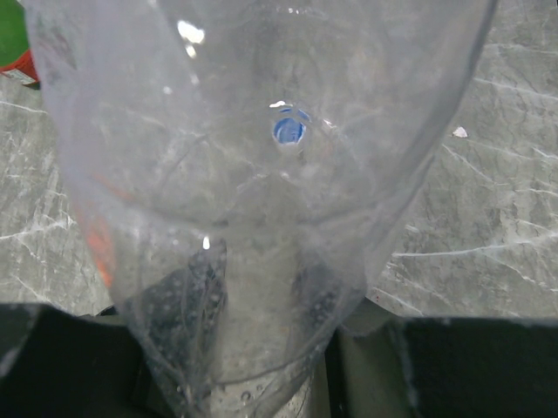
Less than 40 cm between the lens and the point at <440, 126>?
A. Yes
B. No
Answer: A.
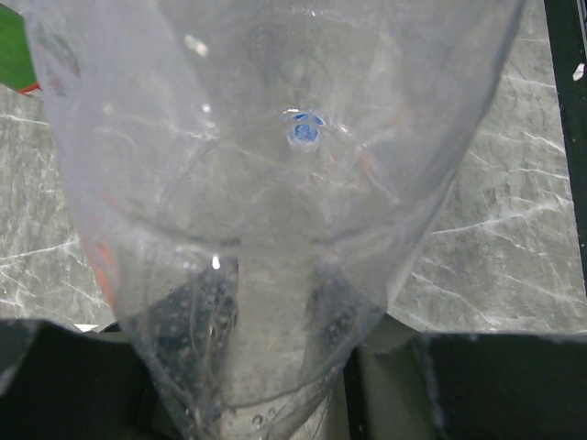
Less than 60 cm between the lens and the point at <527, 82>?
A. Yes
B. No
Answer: A.
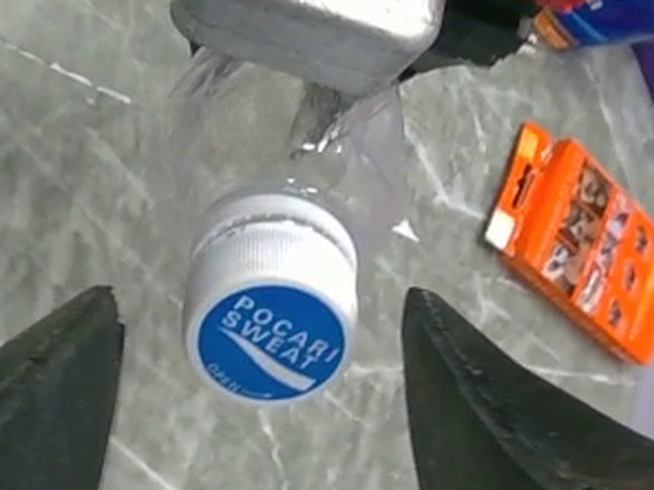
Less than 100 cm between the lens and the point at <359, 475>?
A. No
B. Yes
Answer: B.
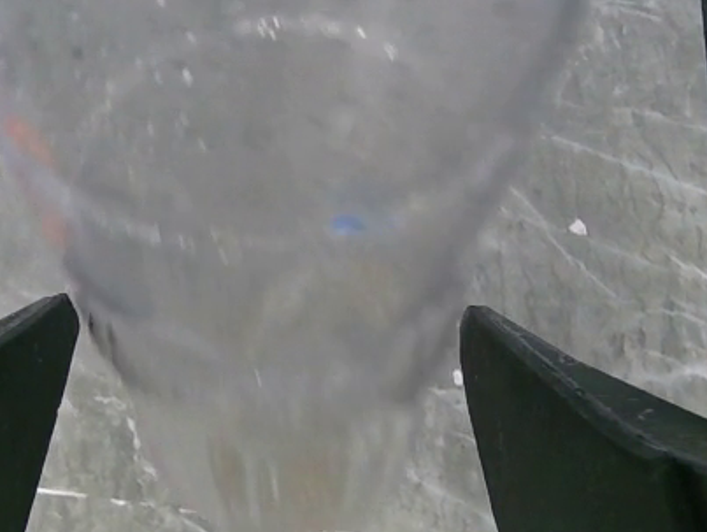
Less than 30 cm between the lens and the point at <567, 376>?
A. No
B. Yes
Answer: B.
